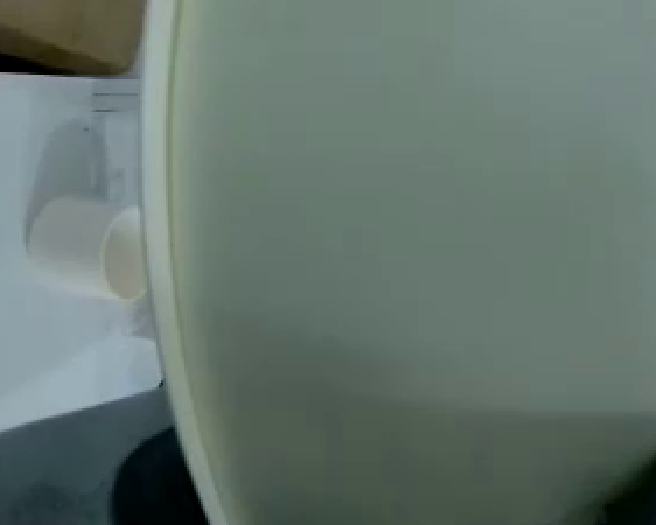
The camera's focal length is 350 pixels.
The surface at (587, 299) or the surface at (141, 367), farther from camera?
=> The surface at (141, 367) is the more distant one.
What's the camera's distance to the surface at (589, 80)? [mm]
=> It's 43 millimetres away.
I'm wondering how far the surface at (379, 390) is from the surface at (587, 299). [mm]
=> Approximately 40 millimetres.
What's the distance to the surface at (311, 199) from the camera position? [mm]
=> Maybe 53 millimetres.
